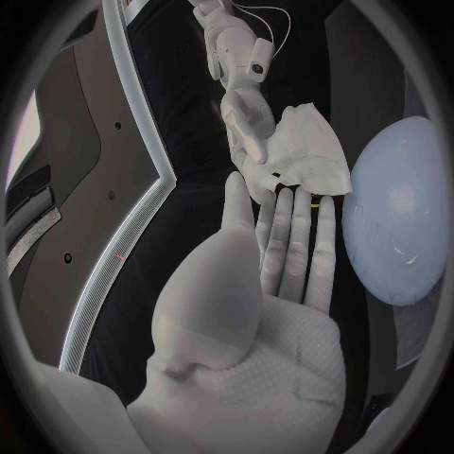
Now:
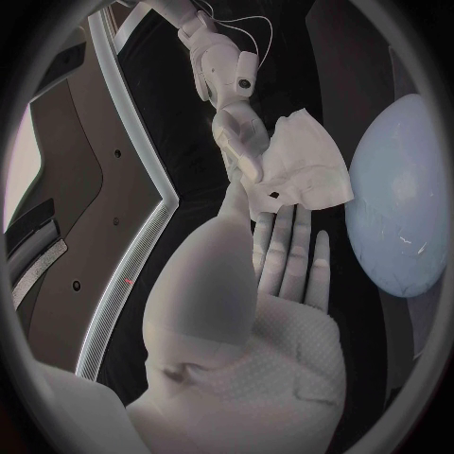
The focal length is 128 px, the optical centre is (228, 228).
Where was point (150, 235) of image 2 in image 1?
[145, 213]
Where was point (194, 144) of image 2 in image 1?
[197, 125]
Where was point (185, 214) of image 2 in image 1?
[182, 195]
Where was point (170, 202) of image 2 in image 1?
[167, 182]
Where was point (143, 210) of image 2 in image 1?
[139, 186]
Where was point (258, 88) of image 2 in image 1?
[269, 78]
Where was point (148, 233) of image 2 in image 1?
[142, 210]
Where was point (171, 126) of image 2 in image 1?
[175, 104]
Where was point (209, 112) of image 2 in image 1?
[216, 94]
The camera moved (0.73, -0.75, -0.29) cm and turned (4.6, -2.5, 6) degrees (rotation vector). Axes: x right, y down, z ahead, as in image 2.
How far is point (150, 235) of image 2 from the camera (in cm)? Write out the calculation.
Same point in image 1: (145, 213)
Lens distortion: too large to triangulate
Depth ≈ 120.1 cm
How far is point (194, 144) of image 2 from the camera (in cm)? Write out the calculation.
Same point in image 1: (197, 125)
Lens distortion: too large to triangulate
Depth ≈ 107.6 cm
